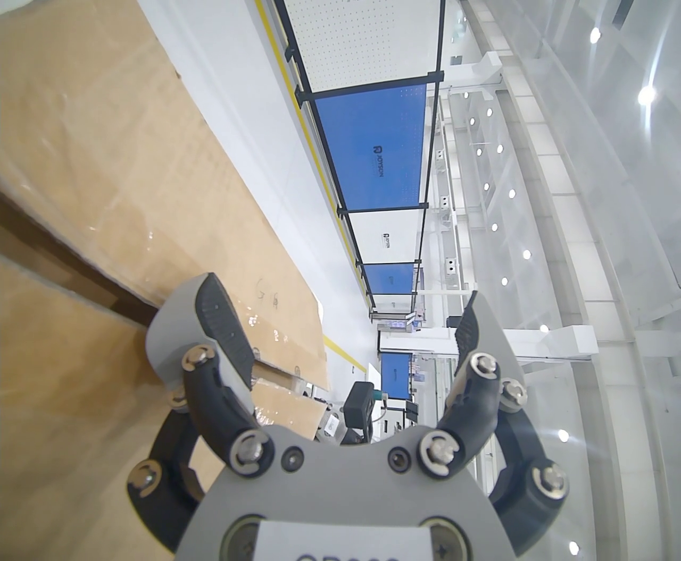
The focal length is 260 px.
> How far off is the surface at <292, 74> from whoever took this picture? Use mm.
Roughly 1923 mm from the viewpoint.
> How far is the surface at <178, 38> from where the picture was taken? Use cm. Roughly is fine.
About 95 cm.
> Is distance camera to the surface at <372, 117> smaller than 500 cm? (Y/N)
Y
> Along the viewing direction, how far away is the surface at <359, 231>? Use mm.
Close to 3644 mm.
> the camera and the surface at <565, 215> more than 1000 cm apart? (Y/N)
N
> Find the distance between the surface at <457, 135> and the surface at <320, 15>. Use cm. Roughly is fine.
They're about 767 cm apart.
